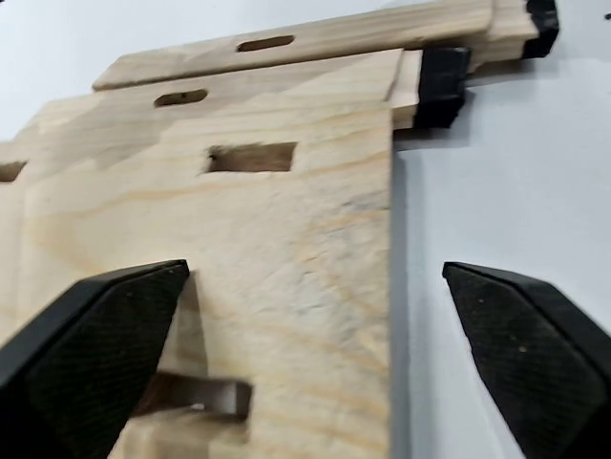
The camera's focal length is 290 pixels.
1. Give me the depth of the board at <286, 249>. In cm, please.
about 9.5 centimeters
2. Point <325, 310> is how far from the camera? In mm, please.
about 84 millimeters
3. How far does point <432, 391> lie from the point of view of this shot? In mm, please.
about 89 millimeters
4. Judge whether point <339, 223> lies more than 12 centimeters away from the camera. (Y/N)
N
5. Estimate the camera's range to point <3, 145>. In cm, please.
about 15.3 centimeters
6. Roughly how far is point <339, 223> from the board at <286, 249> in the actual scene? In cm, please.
about 1.9 centimeters
